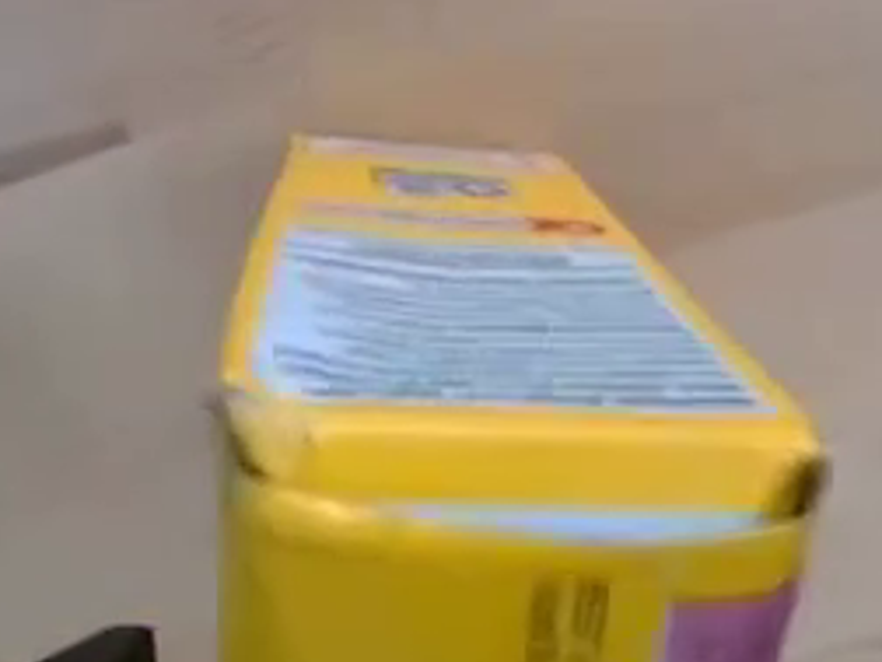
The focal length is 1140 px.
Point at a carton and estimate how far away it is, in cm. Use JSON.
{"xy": [523, 481], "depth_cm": 7.3}
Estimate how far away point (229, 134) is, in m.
0.185
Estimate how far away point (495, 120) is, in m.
0.186
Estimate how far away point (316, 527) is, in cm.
7.2
